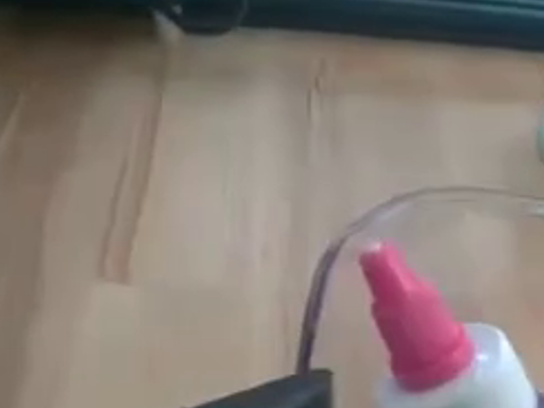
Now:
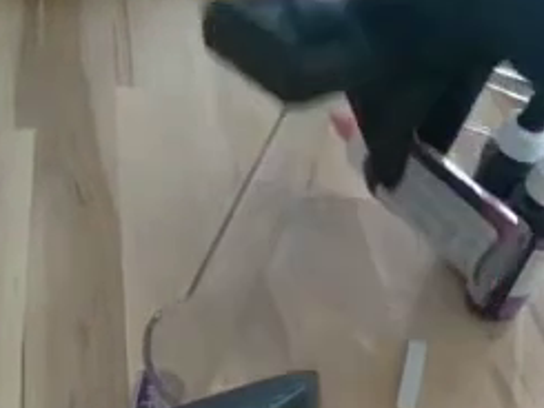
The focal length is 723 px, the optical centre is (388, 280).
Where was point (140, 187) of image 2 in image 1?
out of view
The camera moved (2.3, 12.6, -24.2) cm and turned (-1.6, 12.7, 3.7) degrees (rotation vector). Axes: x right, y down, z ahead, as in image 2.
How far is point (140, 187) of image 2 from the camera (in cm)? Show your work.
In image 1: out of view, so can't triangulate
Depth ~ 40.1 cm
